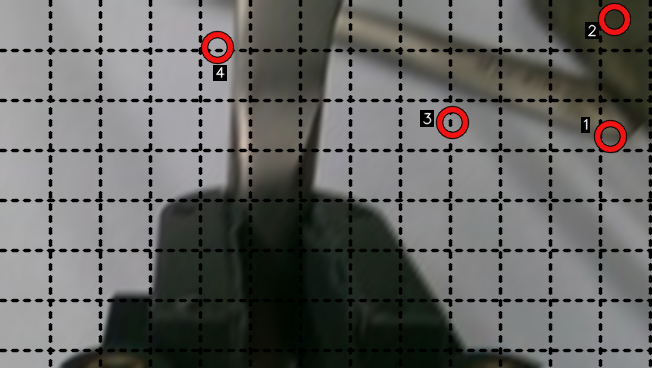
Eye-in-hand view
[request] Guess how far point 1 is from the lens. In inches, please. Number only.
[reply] 7.3
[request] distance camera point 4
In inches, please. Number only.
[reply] 7.3
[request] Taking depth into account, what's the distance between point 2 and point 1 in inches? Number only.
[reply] 1.0
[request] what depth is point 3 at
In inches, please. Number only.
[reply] 7.2
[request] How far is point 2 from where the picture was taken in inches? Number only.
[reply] 6.9
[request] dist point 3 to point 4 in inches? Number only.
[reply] 2.3
